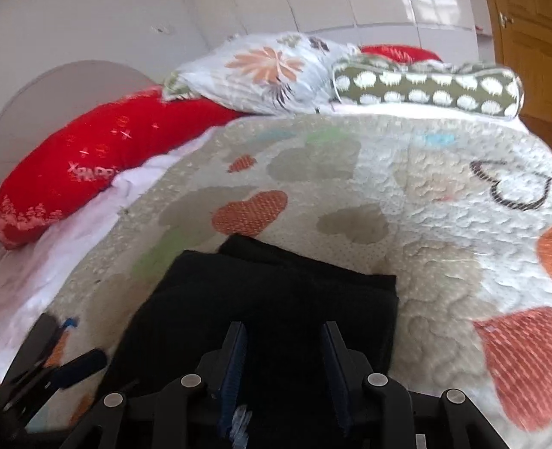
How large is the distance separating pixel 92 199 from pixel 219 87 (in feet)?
1.57

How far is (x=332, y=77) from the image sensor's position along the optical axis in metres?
0.50

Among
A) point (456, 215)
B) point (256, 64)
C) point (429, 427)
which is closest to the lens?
point (429, 427)

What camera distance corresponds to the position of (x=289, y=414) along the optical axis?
10.4 centimetres

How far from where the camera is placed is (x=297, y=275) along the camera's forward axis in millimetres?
161

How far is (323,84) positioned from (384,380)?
66.7 centimetres

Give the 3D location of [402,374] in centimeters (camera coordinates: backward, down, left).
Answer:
(-12.6, 8.7, -7.7)

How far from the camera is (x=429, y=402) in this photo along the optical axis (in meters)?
0.06

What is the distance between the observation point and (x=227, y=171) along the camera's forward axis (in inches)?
15.98

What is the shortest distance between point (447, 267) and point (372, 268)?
6.1 cm

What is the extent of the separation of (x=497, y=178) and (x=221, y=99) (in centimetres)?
57.6

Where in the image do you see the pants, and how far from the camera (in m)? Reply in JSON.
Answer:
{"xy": [276, 297], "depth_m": 0.150}

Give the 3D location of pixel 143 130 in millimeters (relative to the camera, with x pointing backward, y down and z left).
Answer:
(-601, -255, 342)

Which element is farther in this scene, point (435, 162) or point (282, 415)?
point (435, 162)

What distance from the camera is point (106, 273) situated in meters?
0.31

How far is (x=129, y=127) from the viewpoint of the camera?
1.927 feet

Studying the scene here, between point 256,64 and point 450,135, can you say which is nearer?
point 450,135

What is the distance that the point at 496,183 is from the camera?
0.710 ft
